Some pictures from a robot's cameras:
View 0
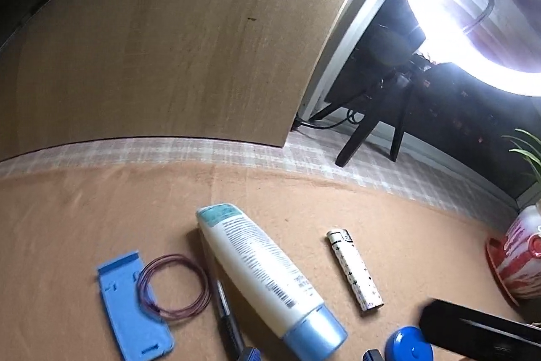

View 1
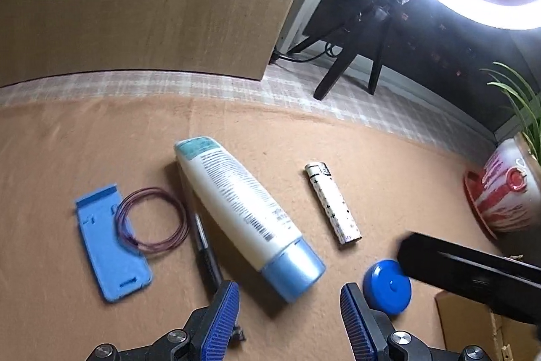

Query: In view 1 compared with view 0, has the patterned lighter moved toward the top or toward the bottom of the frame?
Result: toward the top
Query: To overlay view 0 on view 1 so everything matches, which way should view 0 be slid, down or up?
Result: up
